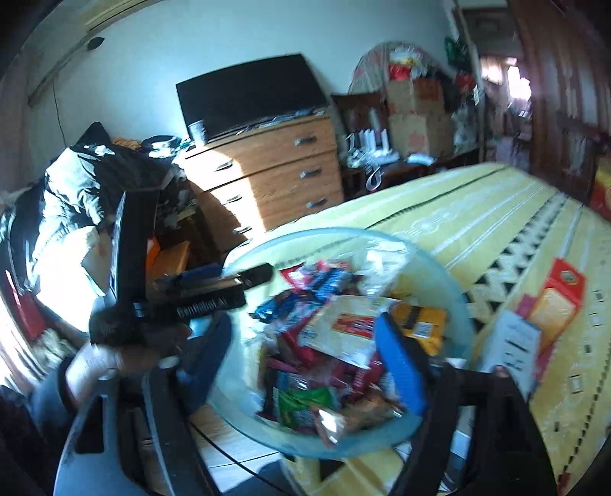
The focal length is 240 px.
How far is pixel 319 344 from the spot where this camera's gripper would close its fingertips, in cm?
9.3

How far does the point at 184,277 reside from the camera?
219 millimetres

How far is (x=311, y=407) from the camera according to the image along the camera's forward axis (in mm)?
159

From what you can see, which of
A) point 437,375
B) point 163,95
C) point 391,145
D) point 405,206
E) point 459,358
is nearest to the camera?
point 437,375

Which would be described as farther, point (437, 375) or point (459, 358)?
point (459, 358)

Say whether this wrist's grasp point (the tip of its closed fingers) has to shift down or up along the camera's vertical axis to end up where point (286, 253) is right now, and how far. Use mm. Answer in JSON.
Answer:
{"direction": "up", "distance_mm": 37}

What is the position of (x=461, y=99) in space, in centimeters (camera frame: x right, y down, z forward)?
(133.2, -131.4, 132.9)

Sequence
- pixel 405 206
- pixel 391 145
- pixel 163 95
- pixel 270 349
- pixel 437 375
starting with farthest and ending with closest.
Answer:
pixel 391 145, pixel 163 95, pixel 405 206, pixel 270 349, pixel 437 375

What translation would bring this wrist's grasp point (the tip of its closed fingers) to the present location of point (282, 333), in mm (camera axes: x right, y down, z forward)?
(-27, 53, 122)

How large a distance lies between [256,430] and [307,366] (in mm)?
87

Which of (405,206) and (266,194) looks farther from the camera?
(266,194)

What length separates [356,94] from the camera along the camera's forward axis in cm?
133.6

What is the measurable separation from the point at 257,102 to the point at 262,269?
1.223 metres

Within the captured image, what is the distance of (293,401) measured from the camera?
0.621 feet

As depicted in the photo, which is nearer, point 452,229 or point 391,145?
point 452,229

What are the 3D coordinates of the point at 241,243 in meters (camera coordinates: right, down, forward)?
(-0.331, -0.057, 1.201)

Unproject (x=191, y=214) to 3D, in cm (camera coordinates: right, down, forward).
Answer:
(-56.3, -19.5, 106.1)

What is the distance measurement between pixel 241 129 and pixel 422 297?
1.110 meters

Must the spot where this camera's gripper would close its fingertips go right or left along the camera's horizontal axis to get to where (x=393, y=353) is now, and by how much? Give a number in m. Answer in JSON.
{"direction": "right", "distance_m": 0.038}

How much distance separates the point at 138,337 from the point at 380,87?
6.245 ft

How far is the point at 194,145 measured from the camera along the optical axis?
1.006 m

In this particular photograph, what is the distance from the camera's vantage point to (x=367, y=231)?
0.373 m

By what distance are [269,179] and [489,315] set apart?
104.1cm

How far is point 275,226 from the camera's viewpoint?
4.020 ft

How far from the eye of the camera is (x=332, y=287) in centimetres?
28.5

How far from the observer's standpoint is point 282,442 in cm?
14.2

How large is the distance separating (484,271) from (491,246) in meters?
0.097
